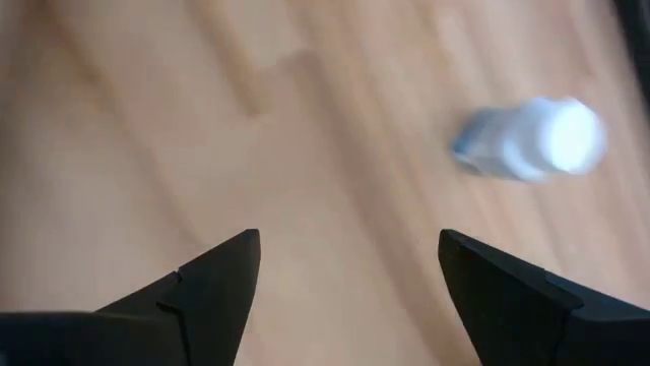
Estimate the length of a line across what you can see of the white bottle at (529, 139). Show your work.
True span: about 4.8 cm
Endpoints: (524, 105), (535, 180)
Span in pixels = sqrt((535 - 524)^2 + (180 - 105)^2) = 76 px
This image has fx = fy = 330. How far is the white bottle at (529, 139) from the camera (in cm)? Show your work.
Depth = focal length * true span / span in pixels = 330 * 4.8 / 76 = 20.8 cm
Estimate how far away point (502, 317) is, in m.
0.076
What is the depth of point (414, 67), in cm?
25.1
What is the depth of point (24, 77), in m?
0.207
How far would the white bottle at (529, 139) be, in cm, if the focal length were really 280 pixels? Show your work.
Depth = focal length * true span / span in pixels = 280 * 4.8 / 76 = 17.7 cm
